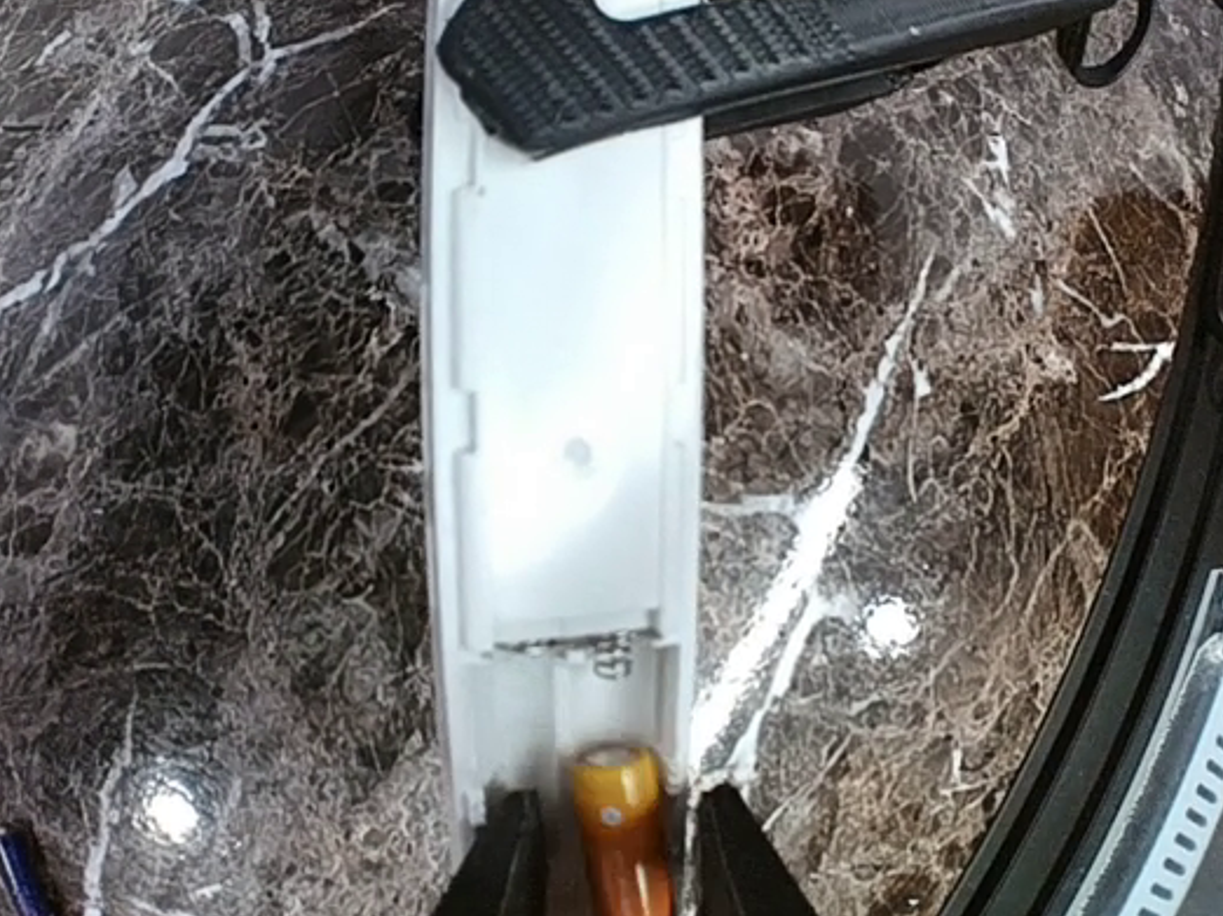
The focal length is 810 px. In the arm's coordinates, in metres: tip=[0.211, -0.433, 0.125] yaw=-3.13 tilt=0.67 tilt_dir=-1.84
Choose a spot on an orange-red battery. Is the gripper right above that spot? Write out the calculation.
Orange-red battery: at (617, 778)
Where the gripper would land: (620, 820)
Gap right in the picture: about -0.002 m
Gap up in the picture: about 0.009 m
Picture right, in the arm's axes = (cos(yaw), sin(yaw)) = (cos(-3.13), sin(-3.13)) = (-1.000, -0.012)
Picture up, in the arm's axes = (-sin(yaw), cos(yaw)) = (0.012, -1.000)
Move = gap right * picture right + gap up * picture up = -0.002 * (-1.000, -0.012) + 0.009 * (0.012, -1.000) = (0.002, -0.009) m
Target = tip + move = (0.211, -0.433) + (0.002, -0.009) = (0.213, -0.442) m
Distance to move = sqrt(0.002^2 + (-0.009)^2) = 0.009 m
Lined up (within 0.02 m)? 0.009 < 0.02, so yes
